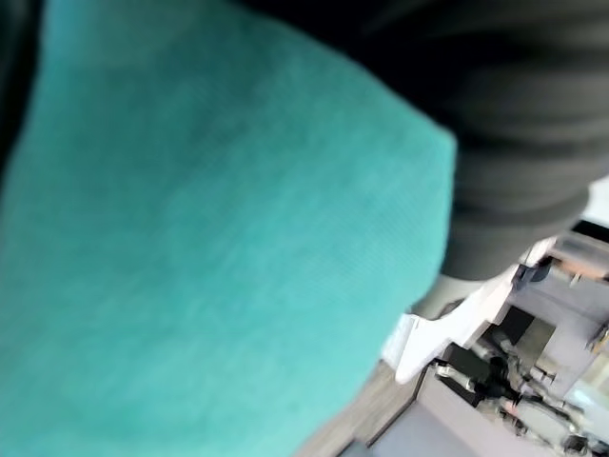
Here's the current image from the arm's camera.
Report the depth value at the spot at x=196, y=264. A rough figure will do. I'd estimate 5 centimetres.
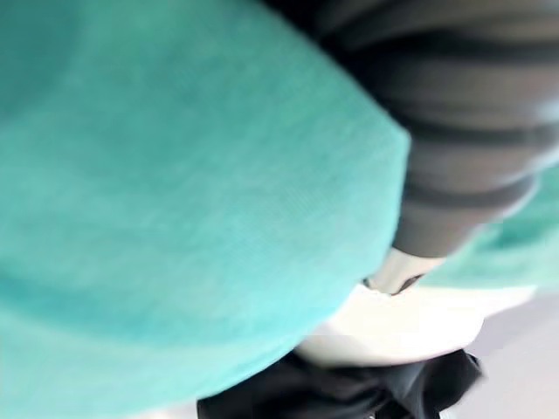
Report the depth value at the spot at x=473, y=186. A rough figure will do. I'd estimate 7 centimetres.
